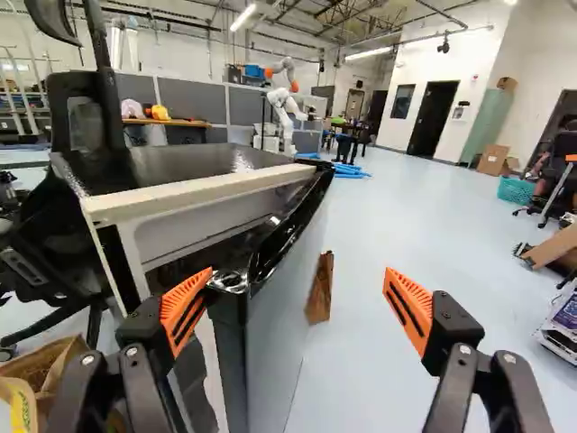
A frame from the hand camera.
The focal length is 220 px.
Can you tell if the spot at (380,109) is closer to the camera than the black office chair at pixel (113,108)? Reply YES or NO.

NO

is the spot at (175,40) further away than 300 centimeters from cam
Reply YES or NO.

YES

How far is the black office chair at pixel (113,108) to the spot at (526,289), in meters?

Just about 2.477 meters.

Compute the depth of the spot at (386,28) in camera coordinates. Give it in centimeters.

It's 623.7 centimeters away.

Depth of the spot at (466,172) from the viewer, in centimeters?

529.1 centimeters, roughly.

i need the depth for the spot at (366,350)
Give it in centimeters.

Around 96.3 centimeters.

